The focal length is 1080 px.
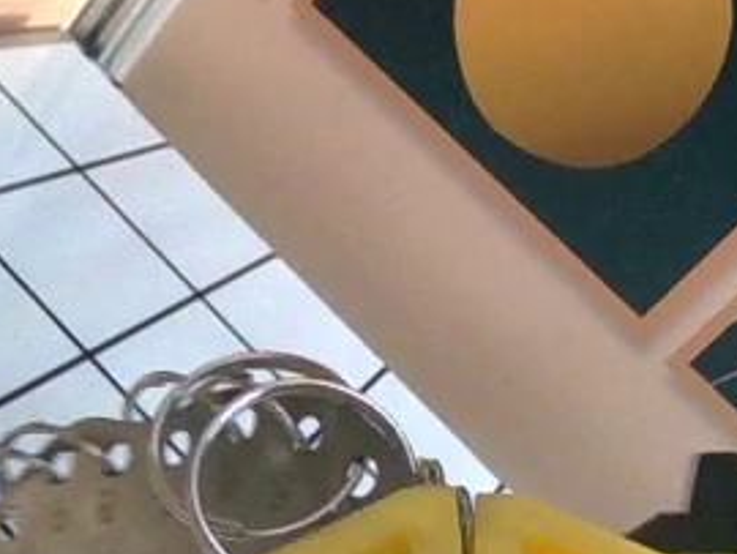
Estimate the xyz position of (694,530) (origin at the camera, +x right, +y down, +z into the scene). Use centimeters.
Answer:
(5.1, 3.9, 16.9)

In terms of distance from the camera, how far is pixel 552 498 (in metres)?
0.76

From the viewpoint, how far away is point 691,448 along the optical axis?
719 mm

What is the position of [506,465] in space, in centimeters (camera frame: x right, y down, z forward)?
(9.8, 13.0, 77.0)

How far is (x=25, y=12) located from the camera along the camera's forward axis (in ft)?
2.33

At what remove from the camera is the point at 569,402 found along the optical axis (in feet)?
2.43

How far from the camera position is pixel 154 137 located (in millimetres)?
696

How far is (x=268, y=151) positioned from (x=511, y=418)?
254mm

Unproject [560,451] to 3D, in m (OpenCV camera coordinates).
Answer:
(0.134, 0.119, 0.754)

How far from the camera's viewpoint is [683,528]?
0.560 feet

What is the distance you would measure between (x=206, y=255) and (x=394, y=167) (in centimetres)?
16.4

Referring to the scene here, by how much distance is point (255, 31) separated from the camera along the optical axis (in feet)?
2.48

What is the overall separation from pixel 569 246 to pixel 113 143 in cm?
29.8

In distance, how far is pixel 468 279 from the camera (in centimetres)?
74.5

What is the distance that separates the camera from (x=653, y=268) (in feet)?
2.28

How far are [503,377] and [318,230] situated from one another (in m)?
0.17

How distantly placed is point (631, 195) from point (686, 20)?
117 millimetres
